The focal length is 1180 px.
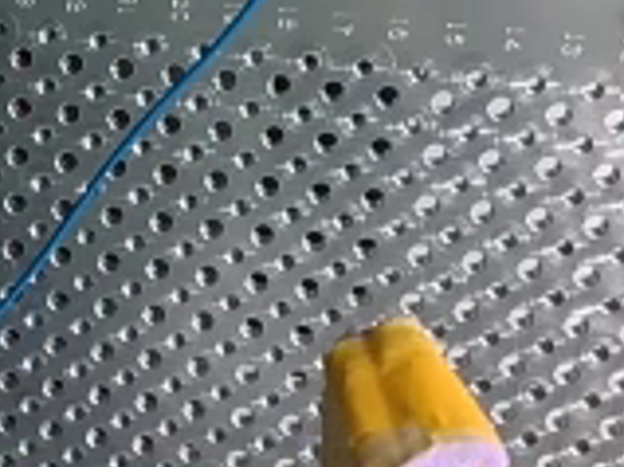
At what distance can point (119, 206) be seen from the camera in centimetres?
46.2

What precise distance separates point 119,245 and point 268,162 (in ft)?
0.23

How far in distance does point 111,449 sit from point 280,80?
174mm

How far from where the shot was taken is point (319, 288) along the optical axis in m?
0.47

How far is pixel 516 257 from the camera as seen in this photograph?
0.46m

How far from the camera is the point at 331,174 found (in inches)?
17.89

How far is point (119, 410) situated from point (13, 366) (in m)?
0.05

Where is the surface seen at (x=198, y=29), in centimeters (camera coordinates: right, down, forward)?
(-4.2, -7.6, 43.7)

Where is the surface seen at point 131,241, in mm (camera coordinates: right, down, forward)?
(-71, 3, 468)

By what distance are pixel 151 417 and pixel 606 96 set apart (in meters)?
0.22

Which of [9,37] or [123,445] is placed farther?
[123,445]

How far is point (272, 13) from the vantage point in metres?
0.43

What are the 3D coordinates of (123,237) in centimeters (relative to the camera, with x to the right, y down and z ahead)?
(-7.4, 0.2, 46.6)

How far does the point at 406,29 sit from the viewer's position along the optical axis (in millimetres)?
435

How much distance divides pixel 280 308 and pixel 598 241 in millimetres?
120

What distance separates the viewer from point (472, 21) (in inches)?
17.07

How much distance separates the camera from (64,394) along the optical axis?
1.609 ft

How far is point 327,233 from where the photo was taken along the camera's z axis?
46.2 centimetres

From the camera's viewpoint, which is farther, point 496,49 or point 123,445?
point 123,445

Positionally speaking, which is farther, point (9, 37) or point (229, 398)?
point (229, 398)

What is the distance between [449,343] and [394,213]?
0.185 ft
